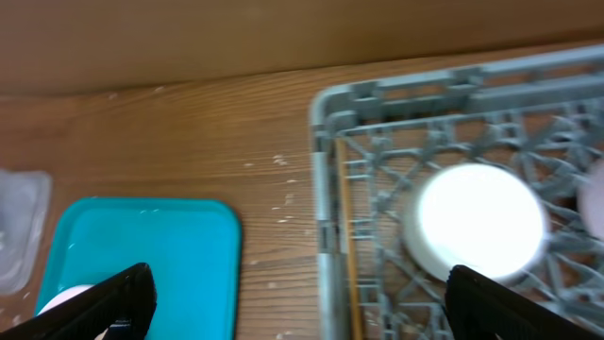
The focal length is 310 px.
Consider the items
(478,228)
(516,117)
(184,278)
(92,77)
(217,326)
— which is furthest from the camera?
(92,77)

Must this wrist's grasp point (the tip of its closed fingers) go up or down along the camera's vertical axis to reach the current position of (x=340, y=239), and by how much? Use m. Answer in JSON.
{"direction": "down", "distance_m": 0.047}

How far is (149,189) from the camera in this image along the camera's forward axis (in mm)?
461

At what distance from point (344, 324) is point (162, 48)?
0.411 meters

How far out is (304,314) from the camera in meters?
0.357

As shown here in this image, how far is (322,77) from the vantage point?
43.8cm

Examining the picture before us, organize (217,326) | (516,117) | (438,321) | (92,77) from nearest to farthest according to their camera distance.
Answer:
(438,321)
(516,117)
(217,326)
(92,77)

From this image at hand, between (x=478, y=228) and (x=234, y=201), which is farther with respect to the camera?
(x=234, y=201)

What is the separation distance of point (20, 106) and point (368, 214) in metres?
0.687

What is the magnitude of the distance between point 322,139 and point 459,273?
23.5 cm

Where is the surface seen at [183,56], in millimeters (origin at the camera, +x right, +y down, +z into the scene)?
(-164, -159, 431)

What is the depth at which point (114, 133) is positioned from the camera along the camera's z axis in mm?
509

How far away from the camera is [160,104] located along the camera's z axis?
50.0 centimetres

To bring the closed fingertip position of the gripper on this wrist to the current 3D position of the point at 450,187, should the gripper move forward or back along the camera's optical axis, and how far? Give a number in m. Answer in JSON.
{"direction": "forward", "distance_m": 0.171}

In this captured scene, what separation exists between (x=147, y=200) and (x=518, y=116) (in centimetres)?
48.9

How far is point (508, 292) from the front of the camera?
0.241 feet

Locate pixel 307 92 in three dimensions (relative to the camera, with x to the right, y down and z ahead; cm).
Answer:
(1.1, -10.9, 43.7)

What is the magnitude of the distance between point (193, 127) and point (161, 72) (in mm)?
102

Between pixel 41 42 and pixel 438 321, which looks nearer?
pixel 438 321

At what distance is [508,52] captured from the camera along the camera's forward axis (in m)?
0.379

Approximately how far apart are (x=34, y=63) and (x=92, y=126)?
117 mm

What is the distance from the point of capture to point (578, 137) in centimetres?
31.3

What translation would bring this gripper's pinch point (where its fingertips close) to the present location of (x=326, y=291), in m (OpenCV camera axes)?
(0.023, 0.071, 0.170)

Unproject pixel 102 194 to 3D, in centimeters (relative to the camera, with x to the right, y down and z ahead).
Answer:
(-31.2, 4.0, 48.1)

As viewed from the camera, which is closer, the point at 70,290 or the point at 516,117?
the point at 516,117

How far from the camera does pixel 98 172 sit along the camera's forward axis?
0.495 metres

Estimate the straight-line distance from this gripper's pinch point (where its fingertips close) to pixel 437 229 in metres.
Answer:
0.203
